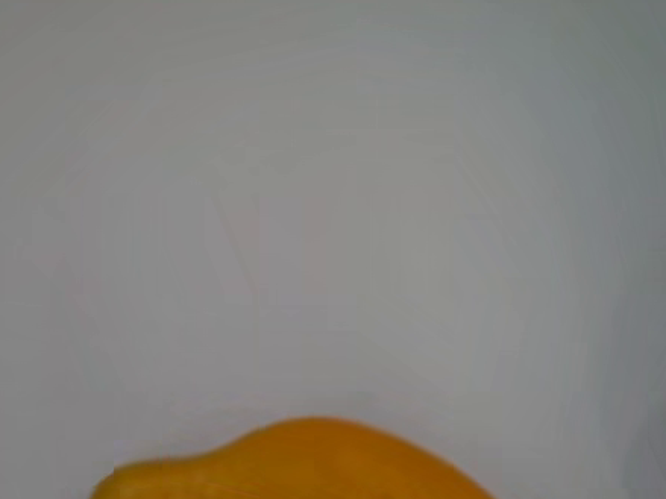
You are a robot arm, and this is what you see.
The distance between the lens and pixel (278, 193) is 30.4cm.
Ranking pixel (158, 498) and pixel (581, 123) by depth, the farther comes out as pixel (581, 123).
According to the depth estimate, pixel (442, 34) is 37.1cm from the camera.
